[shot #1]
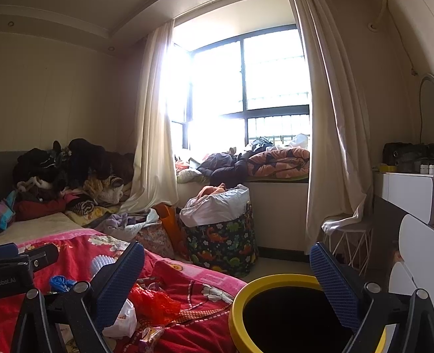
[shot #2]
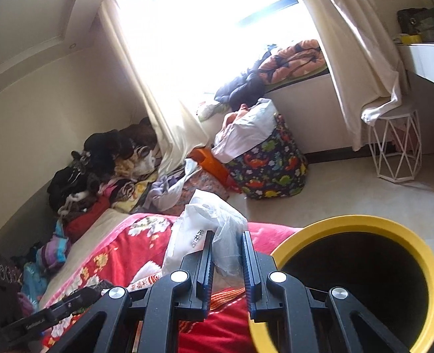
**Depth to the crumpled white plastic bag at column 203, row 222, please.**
0.11 m

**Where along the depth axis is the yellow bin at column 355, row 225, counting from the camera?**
0.26 m

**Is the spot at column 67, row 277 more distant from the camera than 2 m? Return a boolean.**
false

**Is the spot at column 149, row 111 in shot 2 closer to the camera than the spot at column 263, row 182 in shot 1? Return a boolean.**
false

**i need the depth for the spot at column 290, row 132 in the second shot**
1.30 m

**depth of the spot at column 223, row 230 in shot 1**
1.26 m

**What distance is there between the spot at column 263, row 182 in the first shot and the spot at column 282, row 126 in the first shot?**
0.93 m

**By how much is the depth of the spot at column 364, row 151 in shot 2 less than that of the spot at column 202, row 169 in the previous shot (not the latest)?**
0.84 m

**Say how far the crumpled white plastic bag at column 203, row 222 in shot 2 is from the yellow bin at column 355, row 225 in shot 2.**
0.27 m

